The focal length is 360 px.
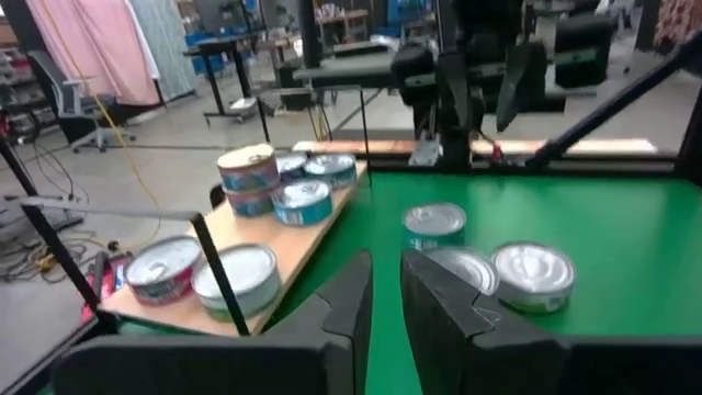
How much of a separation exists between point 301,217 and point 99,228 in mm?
2623

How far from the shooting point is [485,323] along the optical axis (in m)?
0.061

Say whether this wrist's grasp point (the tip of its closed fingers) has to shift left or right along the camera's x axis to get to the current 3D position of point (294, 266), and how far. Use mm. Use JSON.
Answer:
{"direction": "left", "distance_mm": 79}

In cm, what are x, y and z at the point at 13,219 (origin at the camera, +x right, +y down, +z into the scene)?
(-242.1, 13.7, 250.0)

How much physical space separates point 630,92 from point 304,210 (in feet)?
1.647

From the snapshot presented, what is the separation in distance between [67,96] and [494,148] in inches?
191.40

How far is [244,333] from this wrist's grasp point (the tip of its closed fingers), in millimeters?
253

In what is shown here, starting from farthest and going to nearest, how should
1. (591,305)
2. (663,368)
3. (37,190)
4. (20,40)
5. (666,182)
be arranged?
(20,40) → (37,190) → (666,182) → (591,305) → (663,368)

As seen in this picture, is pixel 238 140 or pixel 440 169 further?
pixel 238 140

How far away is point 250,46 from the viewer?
434.0cm

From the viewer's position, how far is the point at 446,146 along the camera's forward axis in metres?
0.649

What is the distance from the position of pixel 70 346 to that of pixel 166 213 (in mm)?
255

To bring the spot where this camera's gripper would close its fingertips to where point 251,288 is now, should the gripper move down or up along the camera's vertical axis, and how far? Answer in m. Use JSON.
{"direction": "down", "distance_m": 0.063}

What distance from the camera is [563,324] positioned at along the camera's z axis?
34.7 centimetres

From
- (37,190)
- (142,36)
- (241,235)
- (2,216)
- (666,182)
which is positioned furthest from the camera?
(142,36)

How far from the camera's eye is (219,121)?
451.8 cm

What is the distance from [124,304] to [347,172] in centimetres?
33.7

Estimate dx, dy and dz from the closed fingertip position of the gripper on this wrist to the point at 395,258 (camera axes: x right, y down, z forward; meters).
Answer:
(0.044, 0.057, 0.359)

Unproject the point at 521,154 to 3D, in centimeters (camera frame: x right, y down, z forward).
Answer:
(30.9, -8.6, 65.2)

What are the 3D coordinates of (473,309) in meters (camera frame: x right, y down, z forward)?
(0.022, 0.021, 0.067)

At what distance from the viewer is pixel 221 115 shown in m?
4.562

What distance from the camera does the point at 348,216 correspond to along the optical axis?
57.7cm

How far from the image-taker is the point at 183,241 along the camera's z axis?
0.426 metres

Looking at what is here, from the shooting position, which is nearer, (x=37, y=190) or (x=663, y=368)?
(x=663, y=368)

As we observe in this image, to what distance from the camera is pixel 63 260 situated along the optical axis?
0.355 meters

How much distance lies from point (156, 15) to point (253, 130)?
2.492 m

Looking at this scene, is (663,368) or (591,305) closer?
(663,368)
